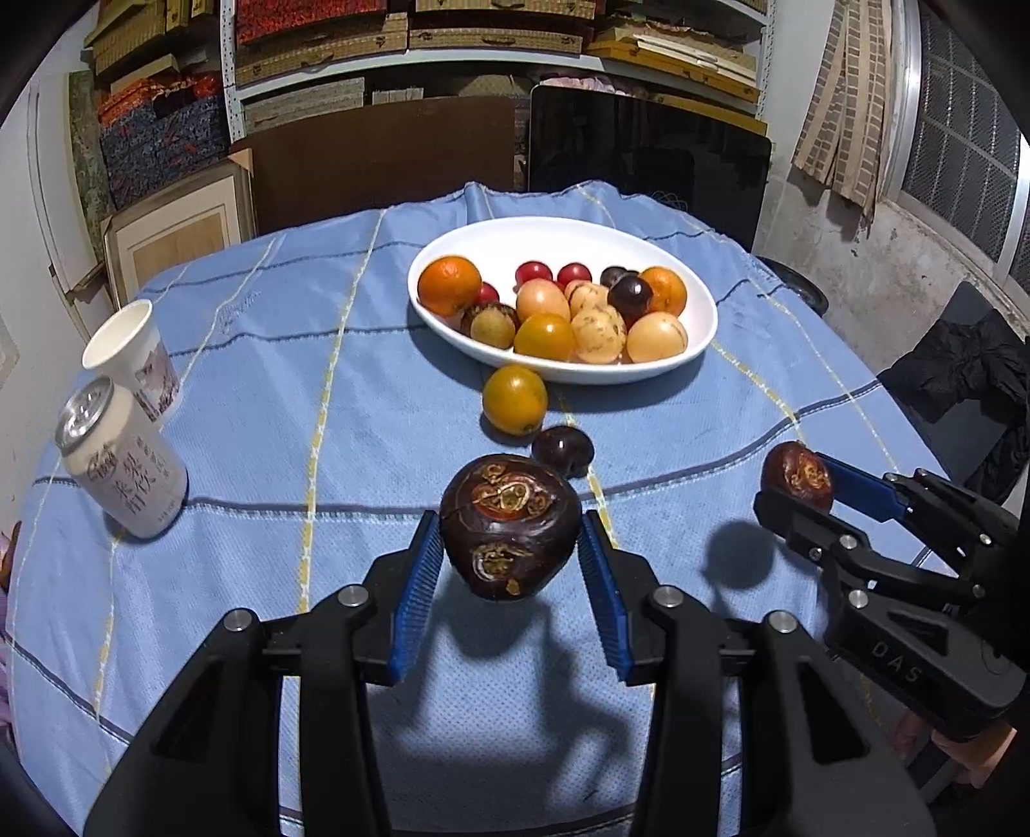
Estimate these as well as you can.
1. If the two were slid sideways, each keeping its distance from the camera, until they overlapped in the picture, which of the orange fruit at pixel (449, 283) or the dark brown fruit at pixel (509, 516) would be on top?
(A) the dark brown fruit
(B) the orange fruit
A
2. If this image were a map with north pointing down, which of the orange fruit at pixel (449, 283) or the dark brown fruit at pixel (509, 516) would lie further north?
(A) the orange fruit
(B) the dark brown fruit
B
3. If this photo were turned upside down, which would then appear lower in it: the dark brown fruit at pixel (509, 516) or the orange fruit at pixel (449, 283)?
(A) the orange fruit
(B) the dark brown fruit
A
